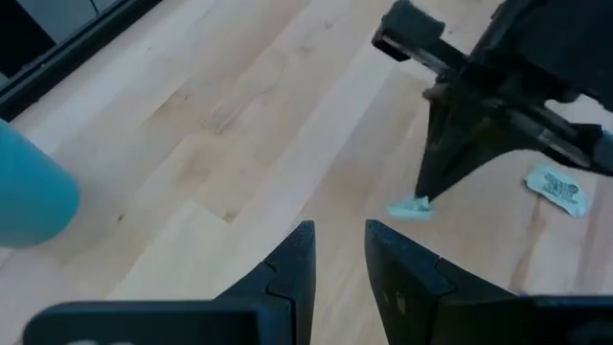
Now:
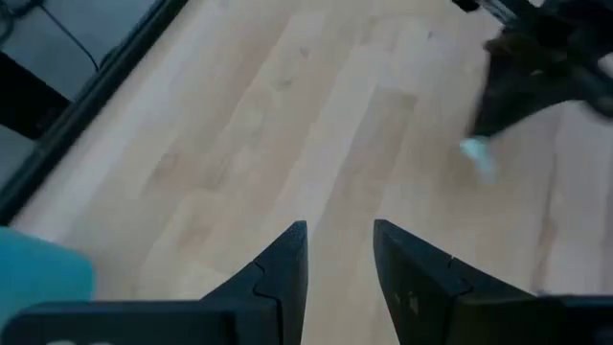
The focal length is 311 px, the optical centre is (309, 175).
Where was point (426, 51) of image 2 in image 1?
hidden
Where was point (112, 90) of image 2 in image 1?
[127, 23]
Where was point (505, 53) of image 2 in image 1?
moved
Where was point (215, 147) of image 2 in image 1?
[227, 95]
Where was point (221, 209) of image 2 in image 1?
[224, 155]
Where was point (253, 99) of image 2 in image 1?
[271, 58]
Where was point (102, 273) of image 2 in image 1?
[88, 197]
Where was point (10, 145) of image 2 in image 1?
out of view
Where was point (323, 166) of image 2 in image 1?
[332, 131]
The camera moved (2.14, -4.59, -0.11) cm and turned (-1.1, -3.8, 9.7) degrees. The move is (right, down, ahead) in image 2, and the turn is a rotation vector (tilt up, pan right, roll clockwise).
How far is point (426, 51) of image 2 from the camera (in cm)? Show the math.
Match in image 1: hidden, so can't triangulate
Depth ≈ 35.4 cm
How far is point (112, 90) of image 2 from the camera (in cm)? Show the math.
Match in image 1: (127, 23)
Lens distortion: small
With the camera's turn undone = (127, 23) rotated by (1.1, 3.8, -9.7) degrees = (130, 52)
Parallax in y = 52 - 90 = -38 px
Pixels from centre = 52 - 175 = -123 px
Depth = (focal length * move down - pixels from centre * move ahead) / parallax = (311 * (-4.59) - (-123) * (-0.11)) / (-38) = (-1427.49 - 13.53) / (-38) = -1441.02 / (-38) = 37.9 cm
